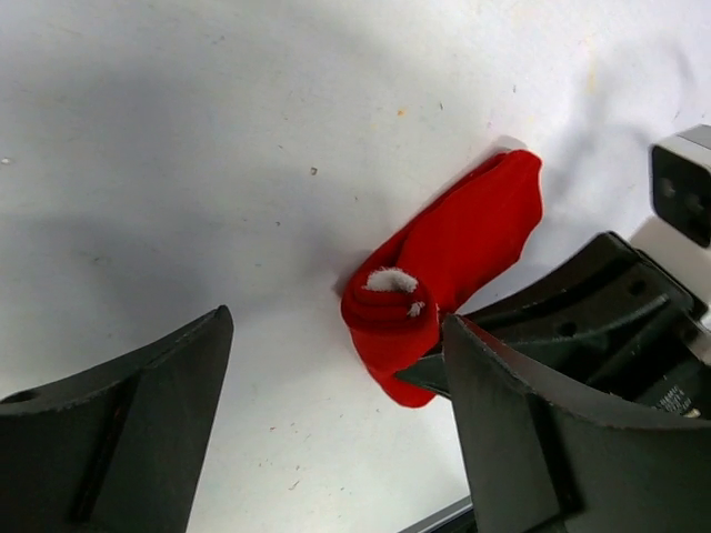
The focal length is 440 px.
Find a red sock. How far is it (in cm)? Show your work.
Position in the image: (468, 238)
Opposite edges: (370, 372), (505, 154)
Size in the image = √((505 - 370)² + (372 - 154)²) = 256 px
Actual size ≈ 12.6 cm
Depth = focal length × actual size / size in the image = 440 × 12.6 / 256 = 21.7 cm
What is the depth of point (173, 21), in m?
0.111
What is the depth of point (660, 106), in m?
0.308
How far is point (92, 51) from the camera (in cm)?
10.4
